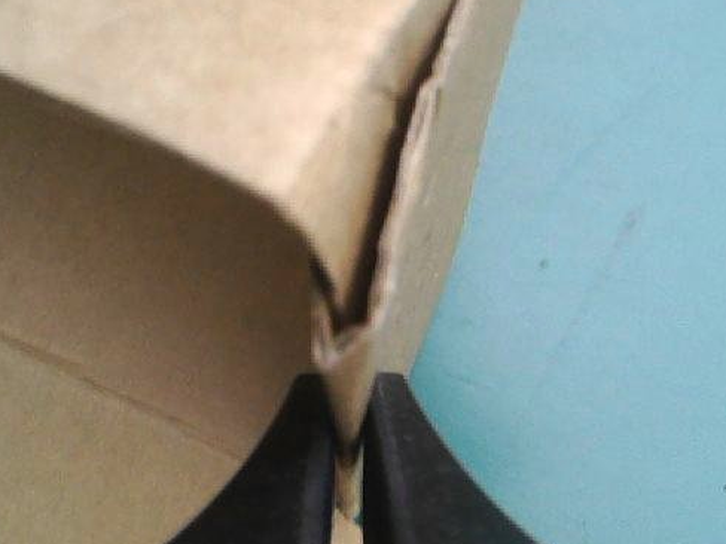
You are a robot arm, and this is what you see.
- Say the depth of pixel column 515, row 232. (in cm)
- approximately 29 cm
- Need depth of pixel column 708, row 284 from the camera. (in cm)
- approximately 29 cm
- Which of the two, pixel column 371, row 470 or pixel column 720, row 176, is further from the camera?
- pixel column 720, row 176
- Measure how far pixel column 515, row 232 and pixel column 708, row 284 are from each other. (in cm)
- approximately 7 cm
